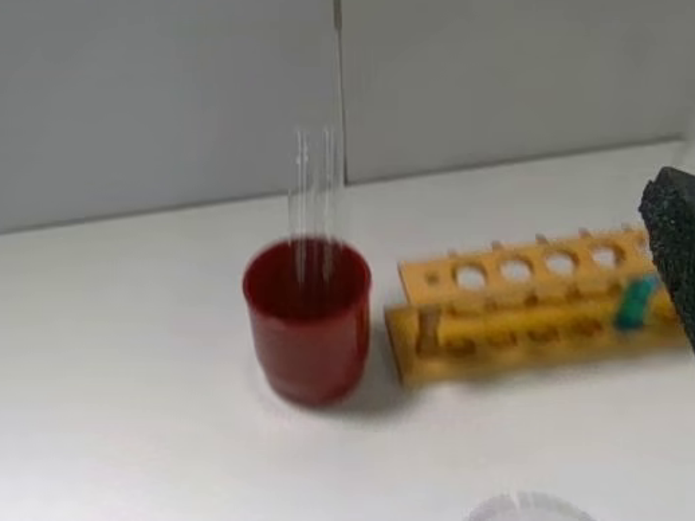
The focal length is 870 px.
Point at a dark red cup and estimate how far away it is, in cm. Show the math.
Position in the image: (318, 351)
Endpoints: (307, 239), (307, 406)
Size in the image = 406 − 239 = 167 px
Physical size ≈ 11.1 cm
Distance = focal length × physical size ÷ size in the image = 870 × 11.1 ÷ 167 = 57.8 cm
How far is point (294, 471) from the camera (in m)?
0.557
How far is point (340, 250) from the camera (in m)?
0.581
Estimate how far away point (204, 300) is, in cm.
68.4
